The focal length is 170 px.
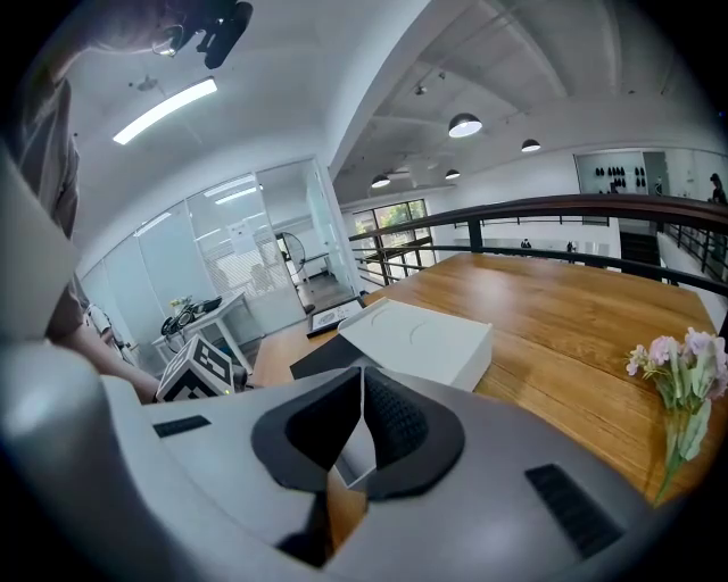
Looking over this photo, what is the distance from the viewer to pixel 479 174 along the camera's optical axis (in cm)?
509.7

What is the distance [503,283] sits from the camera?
1.416 ft

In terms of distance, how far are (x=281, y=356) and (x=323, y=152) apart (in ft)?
9.267

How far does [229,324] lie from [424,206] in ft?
24.824

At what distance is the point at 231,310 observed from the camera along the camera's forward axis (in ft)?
7.051

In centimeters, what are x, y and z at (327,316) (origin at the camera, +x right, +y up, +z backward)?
(-12.9, -9.9, -55.6)

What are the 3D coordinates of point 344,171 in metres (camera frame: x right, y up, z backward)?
(-0.654, 3.447, -4.537)

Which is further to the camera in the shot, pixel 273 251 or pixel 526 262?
pixel 273 251

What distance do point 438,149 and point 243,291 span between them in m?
7.084

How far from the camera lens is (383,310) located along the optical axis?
0.357 meters

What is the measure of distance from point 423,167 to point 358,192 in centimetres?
211.7

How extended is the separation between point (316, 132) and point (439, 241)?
21.387 feet

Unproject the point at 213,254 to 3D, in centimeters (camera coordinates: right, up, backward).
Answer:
(-214.5, 45.8, -192.5)

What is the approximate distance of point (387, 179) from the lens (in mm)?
4074

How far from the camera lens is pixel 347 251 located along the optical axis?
2.578 metres

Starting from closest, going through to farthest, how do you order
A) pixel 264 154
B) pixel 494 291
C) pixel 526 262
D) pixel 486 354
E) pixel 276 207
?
pixel 486 354 < pixel 494 291 < pixel 526 262 < pixel 264 154 < pixel 276 207

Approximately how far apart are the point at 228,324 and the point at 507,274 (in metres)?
3.118

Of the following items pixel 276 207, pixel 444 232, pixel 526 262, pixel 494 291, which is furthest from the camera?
pixel 444 232

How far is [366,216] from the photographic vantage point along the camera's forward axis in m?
5.891

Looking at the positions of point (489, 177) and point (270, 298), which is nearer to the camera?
point (270, 298)

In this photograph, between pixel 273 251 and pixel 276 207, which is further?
pixel 276 207

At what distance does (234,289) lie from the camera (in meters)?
2.127

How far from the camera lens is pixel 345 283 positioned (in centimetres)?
304.6
